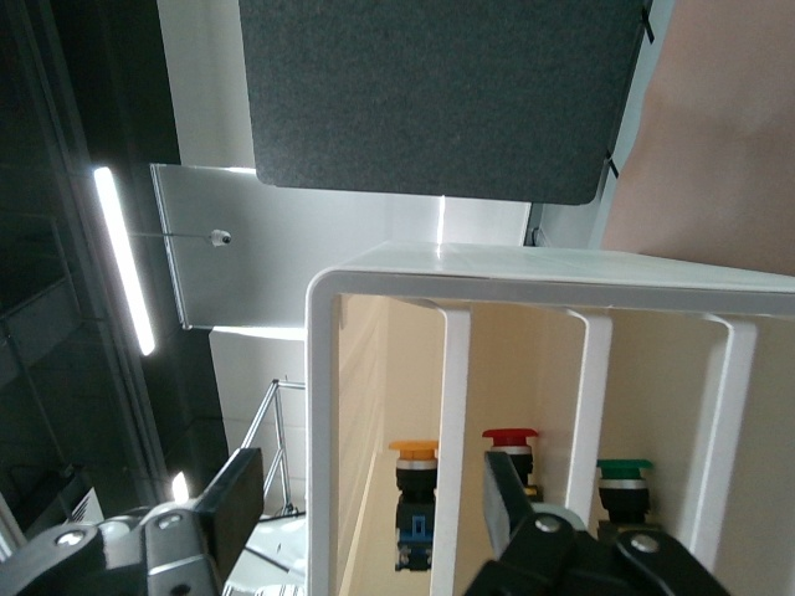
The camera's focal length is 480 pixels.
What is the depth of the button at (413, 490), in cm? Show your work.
Real size: about 7.9 cm
Endpoints: (413, 441), (413, 570)
Size in pixels = 570 - 441 = 129 px
Depth = focal length * real size / size in pixels = 480 * 7.9 / 129 = 29.4 cm
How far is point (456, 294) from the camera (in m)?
0.219
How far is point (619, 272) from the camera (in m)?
0.261
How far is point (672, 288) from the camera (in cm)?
21.3
